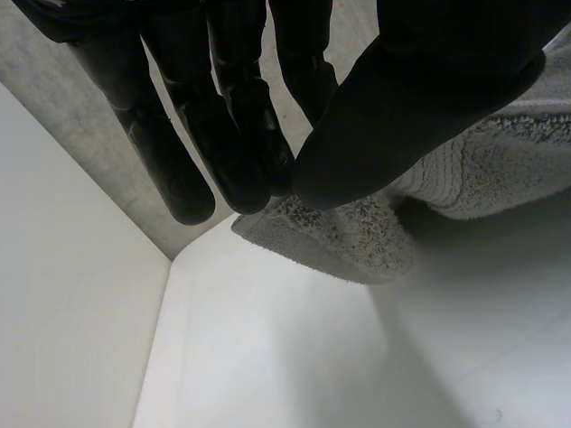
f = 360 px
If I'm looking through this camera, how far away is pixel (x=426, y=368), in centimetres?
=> 23.1
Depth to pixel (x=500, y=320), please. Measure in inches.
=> 9.0
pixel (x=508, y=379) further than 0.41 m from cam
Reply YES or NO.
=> NO
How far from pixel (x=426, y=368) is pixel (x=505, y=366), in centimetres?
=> 4.6
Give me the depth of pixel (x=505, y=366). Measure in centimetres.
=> 20.4
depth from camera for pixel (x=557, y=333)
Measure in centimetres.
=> 20.2
